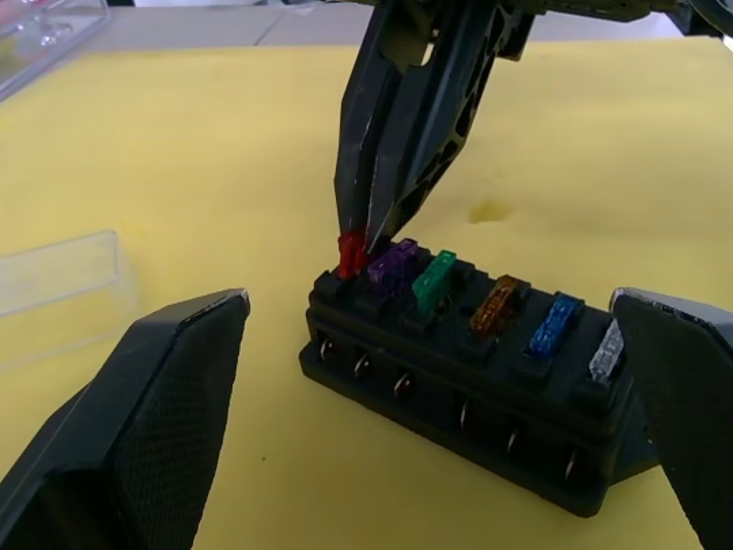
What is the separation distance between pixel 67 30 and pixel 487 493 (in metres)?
0.598

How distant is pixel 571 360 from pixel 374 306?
0.180 ft

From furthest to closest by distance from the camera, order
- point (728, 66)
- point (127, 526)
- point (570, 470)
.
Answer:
point (728, 66)
point (570, 470)
point (127, 526)

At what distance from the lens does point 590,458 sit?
128mm

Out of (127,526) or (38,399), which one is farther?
(38,399)

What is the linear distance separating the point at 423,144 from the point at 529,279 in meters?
0.083

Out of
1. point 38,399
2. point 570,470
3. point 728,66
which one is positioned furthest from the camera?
point 728,66

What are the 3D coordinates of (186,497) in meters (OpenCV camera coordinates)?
(-0.025, 0.031, 0.075)

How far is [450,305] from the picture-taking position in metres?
0.154

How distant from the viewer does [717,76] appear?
1.112ft

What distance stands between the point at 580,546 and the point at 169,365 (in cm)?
11.3

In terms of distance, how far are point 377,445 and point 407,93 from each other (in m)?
0.101

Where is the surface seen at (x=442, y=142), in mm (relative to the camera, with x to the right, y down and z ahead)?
(21, -36, 144)

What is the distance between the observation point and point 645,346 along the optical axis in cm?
9.0

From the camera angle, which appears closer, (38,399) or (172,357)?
(172,357)

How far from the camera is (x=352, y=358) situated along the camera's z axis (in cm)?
16.6

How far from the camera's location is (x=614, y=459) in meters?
0.130

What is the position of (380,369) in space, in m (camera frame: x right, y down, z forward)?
(0.004, 0.028, 0.162)

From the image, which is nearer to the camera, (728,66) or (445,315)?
(445,315)

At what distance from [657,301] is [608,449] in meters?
0.054

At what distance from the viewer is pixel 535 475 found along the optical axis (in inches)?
5.33

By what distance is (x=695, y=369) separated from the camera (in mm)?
75

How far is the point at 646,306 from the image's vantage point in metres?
0.090
